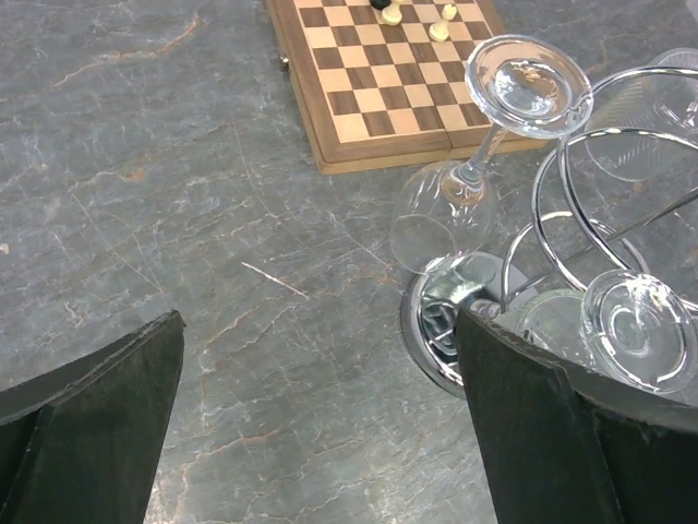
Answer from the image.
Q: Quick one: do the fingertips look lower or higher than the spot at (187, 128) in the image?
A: lower
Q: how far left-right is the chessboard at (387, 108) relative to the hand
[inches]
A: 2.7 right
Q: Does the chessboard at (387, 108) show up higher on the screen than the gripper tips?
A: yes
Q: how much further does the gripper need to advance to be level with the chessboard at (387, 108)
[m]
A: 0.369
